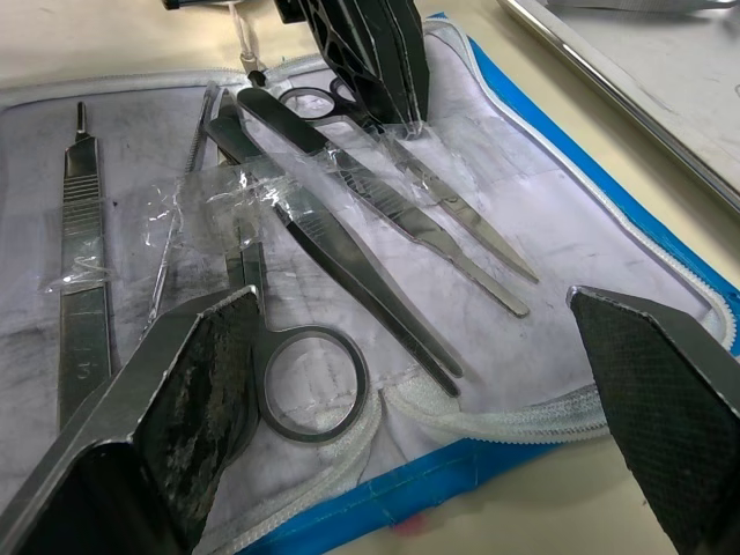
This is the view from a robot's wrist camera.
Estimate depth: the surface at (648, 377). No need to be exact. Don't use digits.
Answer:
Seven centimetres
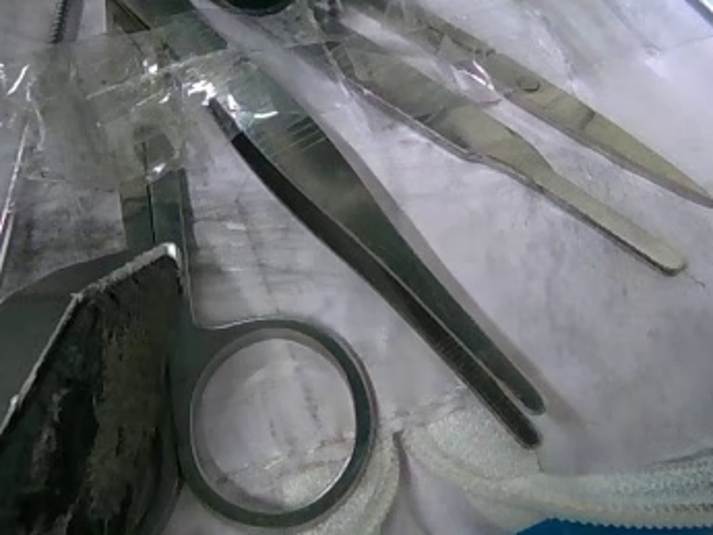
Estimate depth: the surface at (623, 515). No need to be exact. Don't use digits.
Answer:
Nine centimetres
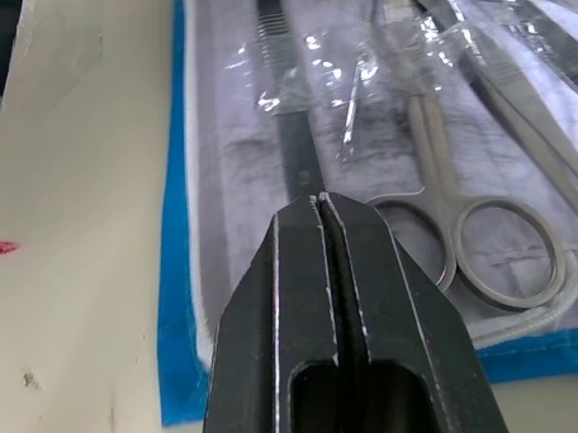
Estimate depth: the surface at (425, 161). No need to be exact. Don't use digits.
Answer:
Eleven centimetres
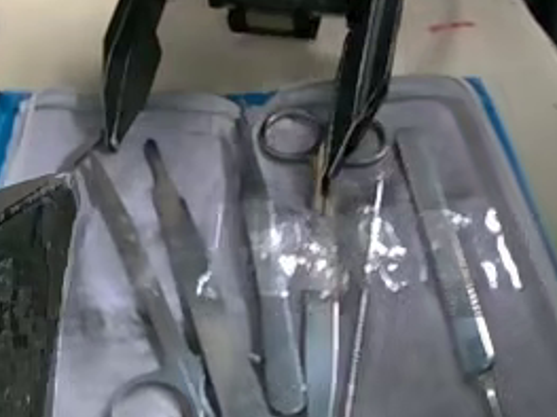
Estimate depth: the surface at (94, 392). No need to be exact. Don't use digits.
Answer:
Twenty-two centimetres
